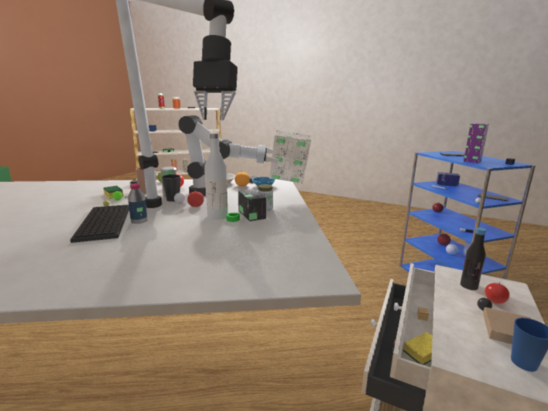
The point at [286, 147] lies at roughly 1.29 m from the camera.
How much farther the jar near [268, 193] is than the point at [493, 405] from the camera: 0.41 m.
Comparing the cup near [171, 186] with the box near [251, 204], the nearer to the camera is the box.
